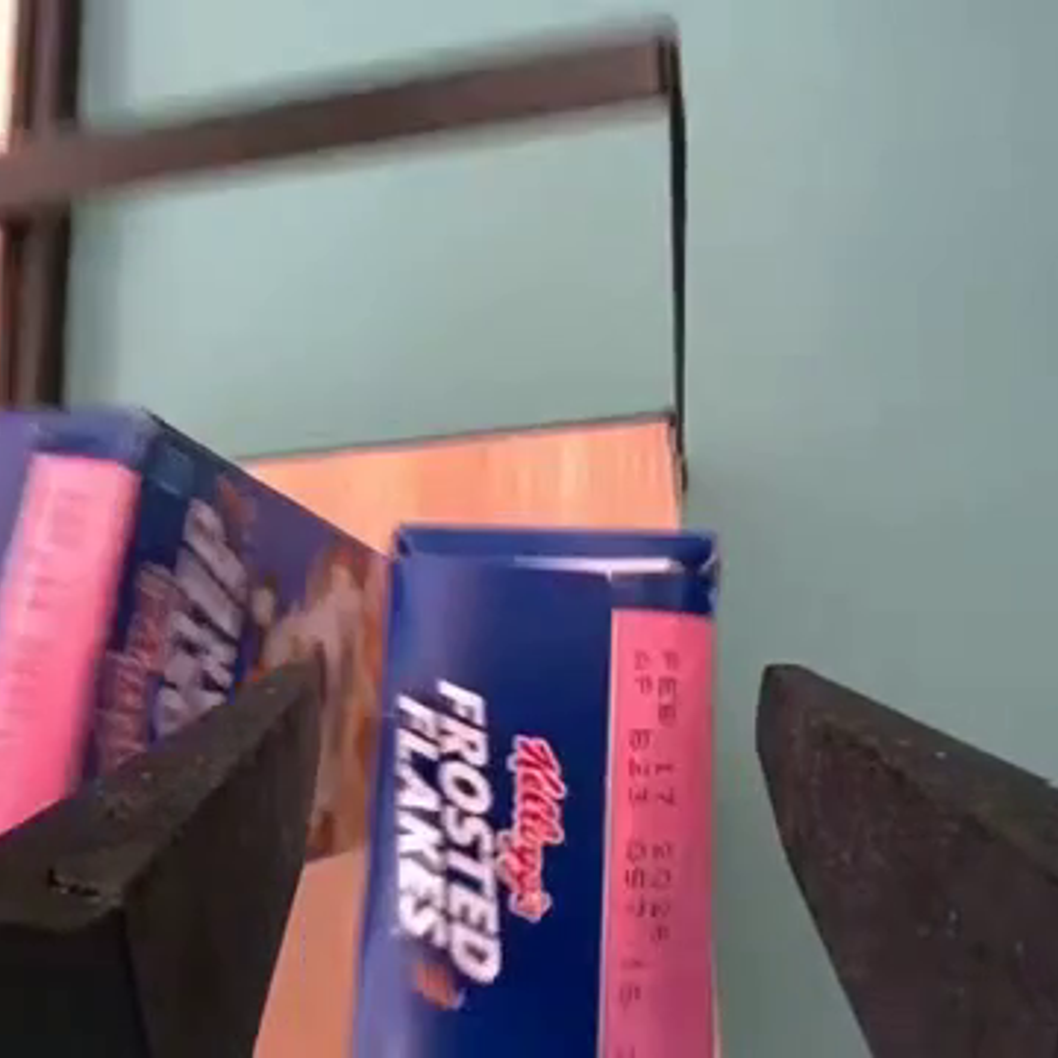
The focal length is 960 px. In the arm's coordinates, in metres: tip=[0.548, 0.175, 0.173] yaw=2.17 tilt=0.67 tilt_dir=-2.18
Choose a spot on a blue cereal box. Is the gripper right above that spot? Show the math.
Blue cereal box: at (542, 871)
Where the gripper would land: (542, 704)
Offset right in the picture ≈ 0.000 m
Offset up in the picture ≈ -0.018 m
Picture right, in the arm's axes = (cos(yaw), sin(yaw)) = (cos(2.17), sin(2.17)) = (-0.564, 0.826)
Picture up, in the arm's axes = (-sin(yaw), cos(yaw)) = (-0.826, -0.564)
Move = offset right * picture right + offset up * picture up = 0.000 * (-0.564, 0.826) + (-0.018) * (-0.826, -0.564) = (0.015, 0.010) m
Target = tip + move = (0.548, 0.175) + (0.015, 0.010) = (0.563, 0.185) m
Distance to move = sqrt(0.015^2 + 0.010^2) = 0.018 m
Lined up (within 0.02 m)? 0.018 < 0.02, so yes
